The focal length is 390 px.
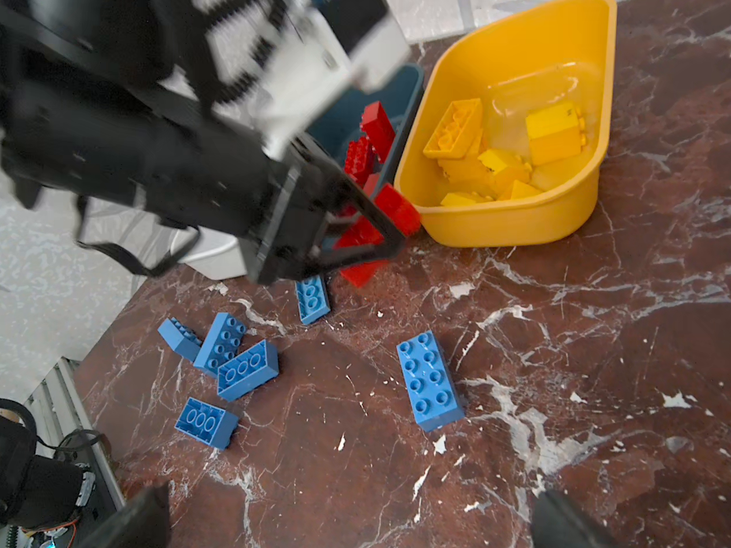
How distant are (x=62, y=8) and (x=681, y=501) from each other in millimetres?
342

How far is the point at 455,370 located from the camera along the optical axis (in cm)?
30.7

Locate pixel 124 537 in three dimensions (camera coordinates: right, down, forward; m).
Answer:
(-0.047, 0.048, 0.072)

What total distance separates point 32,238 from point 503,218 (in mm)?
707

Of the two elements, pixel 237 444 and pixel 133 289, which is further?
pixel 133 289

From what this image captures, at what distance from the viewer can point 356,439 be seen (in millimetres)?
313

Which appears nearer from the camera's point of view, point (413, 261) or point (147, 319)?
point (413, 261)

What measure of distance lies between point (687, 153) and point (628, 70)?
120 millimetres

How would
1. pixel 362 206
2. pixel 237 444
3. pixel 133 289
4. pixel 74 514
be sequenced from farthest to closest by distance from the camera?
pixel 133 289 → pixel 74 514 → pixel 237 444 → pixel 362 206

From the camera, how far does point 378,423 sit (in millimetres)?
312

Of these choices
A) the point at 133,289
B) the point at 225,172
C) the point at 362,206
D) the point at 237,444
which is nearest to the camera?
the point at 225,172

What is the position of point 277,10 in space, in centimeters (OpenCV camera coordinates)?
(-4.3, -11.9, 18.9)

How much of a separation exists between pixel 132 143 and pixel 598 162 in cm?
27.6

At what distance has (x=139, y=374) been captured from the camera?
51.4cm

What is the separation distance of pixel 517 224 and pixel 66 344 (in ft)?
2.463

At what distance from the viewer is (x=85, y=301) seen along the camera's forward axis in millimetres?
670

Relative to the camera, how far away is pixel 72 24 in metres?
0.132

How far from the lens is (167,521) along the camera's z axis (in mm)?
90

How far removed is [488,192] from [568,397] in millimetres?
192

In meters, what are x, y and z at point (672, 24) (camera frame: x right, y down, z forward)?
(0.292, -0.223, 0.396)

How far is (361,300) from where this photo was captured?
39.4 cm

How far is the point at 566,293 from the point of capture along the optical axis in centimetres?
30.0

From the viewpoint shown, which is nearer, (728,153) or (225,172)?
(225,172)
